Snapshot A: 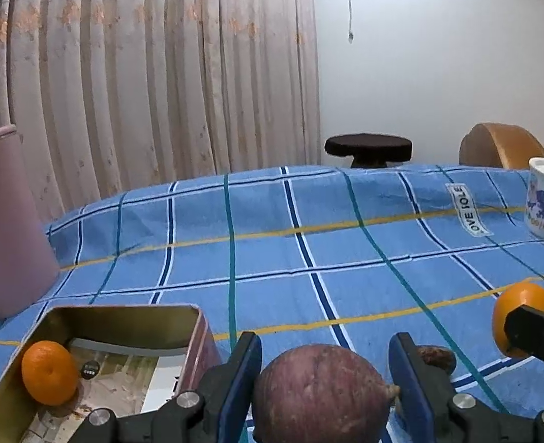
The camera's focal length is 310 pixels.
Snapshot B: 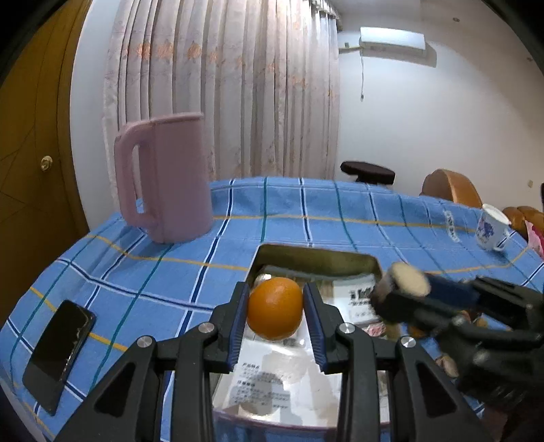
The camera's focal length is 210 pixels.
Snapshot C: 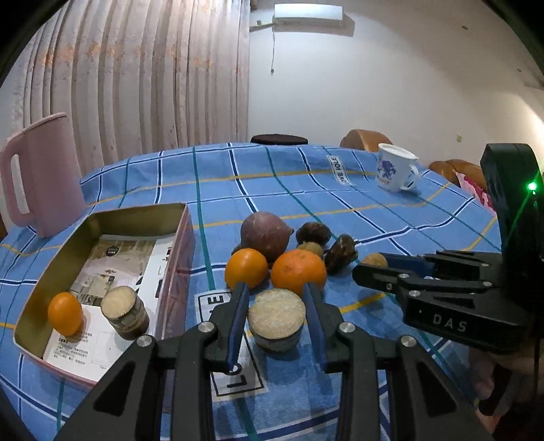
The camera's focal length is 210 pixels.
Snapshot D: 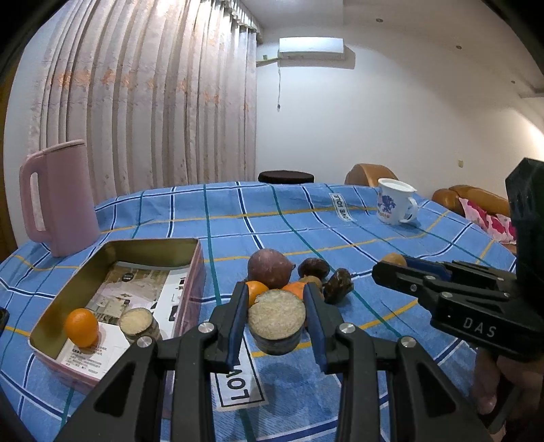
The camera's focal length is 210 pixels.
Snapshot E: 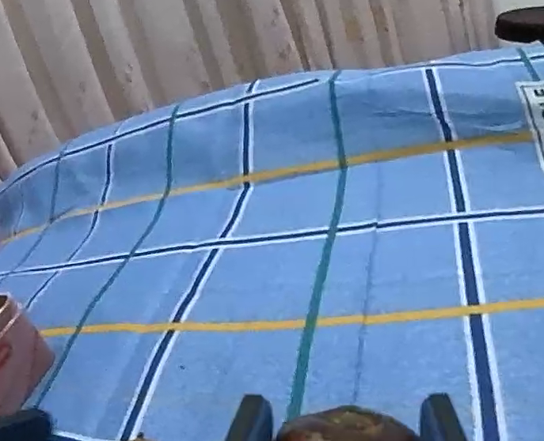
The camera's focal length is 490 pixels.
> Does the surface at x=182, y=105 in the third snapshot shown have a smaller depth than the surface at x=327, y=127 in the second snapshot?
Yep
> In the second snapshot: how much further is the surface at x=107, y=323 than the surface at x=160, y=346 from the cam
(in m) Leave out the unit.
0.10
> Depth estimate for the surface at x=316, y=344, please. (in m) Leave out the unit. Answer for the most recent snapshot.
0.21
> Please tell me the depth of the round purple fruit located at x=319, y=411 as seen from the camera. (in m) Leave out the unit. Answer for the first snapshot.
0.08
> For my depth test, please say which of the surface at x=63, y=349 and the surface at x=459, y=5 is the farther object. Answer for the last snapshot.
surface at x=459, y=5
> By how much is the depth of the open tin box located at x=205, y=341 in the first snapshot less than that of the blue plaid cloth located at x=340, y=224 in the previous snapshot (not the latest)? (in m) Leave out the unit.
0.26
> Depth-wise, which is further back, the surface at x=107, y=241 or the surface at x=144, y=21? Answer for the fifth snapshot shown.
surface at x=144, y=21
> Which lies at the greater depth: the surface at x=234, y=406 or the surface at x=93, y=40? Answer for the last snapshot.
surface at x=93, y=40
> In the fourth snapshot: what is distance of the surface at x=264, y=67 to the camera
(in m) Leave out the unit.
2.11
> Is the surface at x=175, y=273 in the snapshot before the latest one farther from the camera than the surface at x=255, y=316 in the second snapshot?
Yep
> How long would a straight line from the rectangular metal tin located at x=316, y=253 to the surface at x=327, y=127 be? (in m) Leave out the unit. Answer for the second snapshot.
2.26
